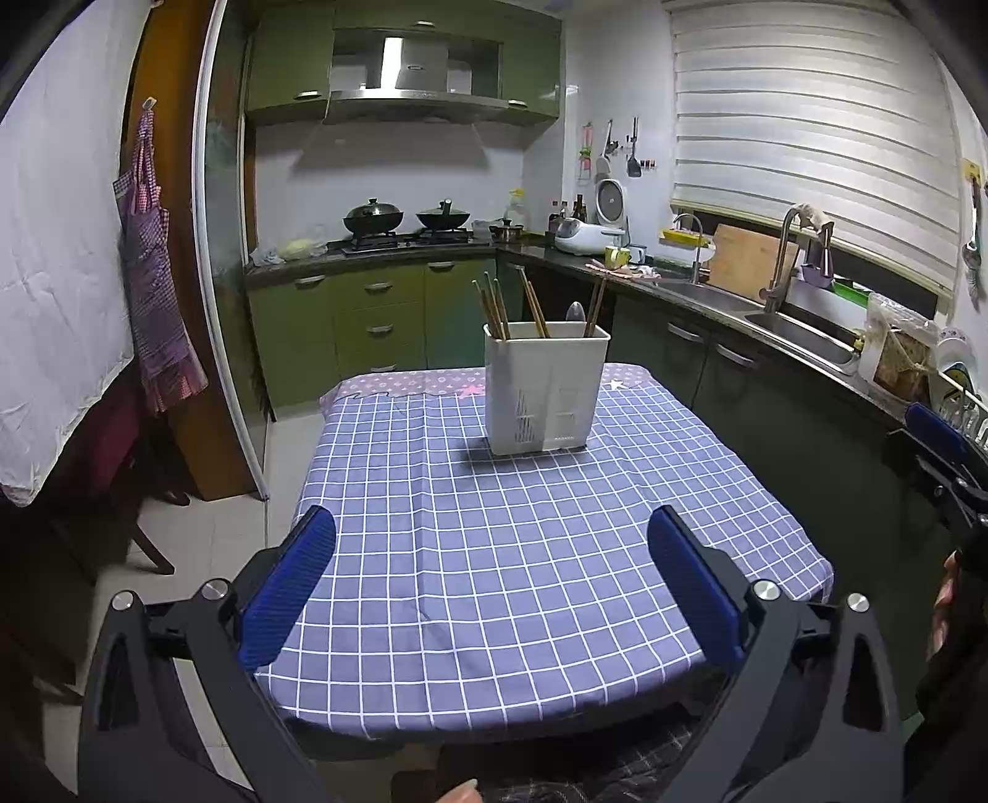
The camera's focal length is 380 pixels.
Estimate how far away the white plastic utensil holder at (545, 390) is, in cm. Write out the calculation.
True size ~ 14.4 cm
Edges: (485, 388), (599, 387)
Apparent size = sqrt((599 - 485)**2 + (388 - 387)**2) = 114 px
Depth = focal length * true size / apparent size = 380 * 14.4 / 114 = 48.0 cm
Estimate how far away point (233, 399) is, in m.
1.12
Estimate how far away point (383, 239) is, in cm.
183.2
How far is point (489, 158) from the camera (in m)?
2.16
